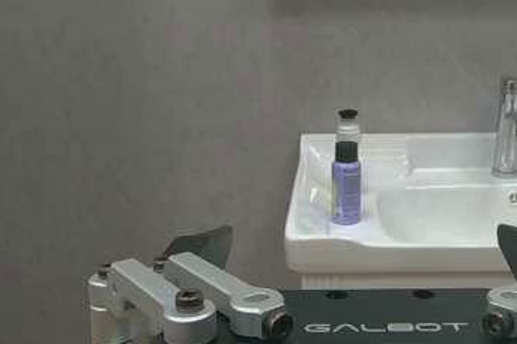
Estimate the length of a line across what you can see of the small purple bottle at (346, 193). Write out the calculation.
Actual size: about 12.8 cm
Edges: (346, 140), (346, 224)
Size in pixels = 224 - 140 = 84 px
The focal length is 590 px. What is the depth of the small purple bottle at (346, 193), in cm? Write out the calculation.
Distance = focal length * actual size / size in pixels = 590 * 12.8 / 84 = 89.9 cm
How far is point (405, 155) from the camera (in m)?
1.168
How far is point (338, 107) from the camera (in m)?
1.183
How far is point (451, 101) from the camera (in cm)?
118.9
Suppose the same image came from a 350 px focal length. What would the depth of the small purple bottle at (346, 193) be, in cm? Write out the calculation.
Distance = focal length * actual size / size in pixels = 350 * 12.8 / 84 = 53.3 cm
